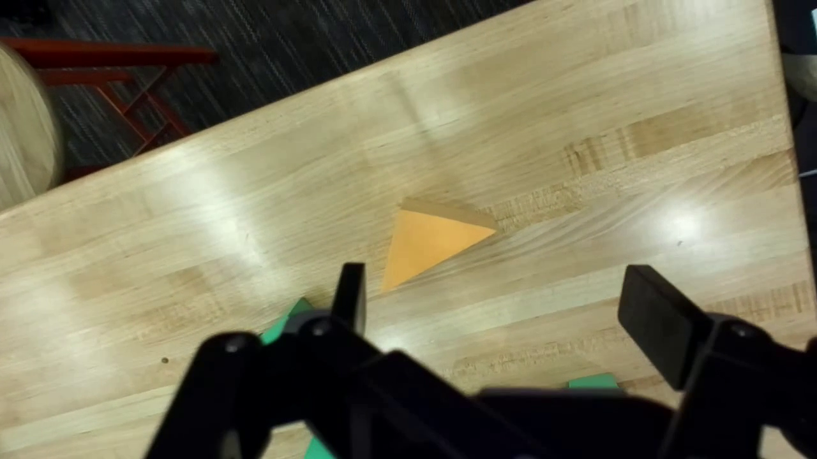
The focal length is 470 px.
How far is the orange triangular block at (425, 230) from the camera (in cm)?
37.9
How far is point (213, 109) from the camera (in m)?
1.34
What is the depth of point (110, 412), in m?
0.48
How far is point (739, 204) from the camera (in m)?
0.35
